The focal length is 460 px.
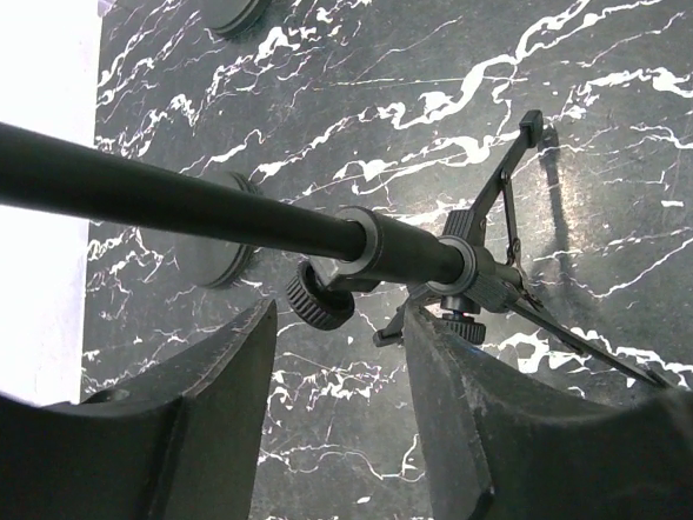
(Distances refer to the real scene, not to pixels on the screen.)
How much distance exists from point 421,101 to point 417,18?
66 mm

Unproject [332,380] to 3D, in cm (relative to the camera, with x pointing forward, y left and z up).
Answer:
(32.7, 1.0, -8.5)

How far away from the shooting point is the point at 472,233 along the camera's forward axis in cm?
19.3

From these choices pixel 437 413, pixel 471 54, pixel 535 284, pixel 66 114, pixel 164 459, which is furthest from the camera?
pixel 66 114

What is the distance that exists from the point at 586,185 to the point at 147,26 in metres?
0.583

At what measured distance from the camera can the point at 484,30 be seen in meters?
0.293

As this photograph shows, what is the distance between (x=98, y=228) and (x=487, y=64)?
51.4 centimetres

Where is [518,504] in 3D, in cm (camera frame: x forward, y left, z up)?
(6.1, -2.3, -3.2)

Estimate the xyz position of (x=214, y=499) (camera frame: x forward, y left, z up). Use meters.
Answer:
(0.081, 0.023, -0.042)

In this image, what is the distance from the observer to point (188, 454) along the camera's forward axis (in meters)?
0.066

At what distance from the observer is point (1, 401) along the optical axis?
0.114 feet

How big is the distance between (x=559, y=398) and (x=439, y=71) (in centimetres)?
28.1

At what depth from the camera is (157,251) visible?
49.4 cm

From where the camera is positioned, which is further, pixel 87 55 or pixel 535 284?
pixel 87 55

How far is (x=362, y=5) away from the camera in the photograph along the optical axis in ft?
1.187

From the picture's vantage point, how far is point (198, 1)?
52.1cm

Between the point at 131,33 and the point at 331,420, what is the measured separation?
587 millimetres

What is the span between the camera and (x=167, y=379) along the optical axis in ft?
0.270

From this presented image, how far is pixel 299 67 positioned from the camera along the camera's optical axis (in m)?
0.397

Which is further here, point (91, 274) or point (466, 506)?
point (91, 274)

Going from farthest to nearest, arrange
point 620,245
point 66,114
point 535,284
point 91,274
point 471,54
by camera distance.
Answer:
point 66,114, point 91,274, point 471,54, point 535,284, point 620,245

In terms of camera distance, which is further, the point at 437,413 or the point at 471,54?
the point at 471,54

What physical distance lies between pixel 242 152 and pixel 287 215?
0.351 metres
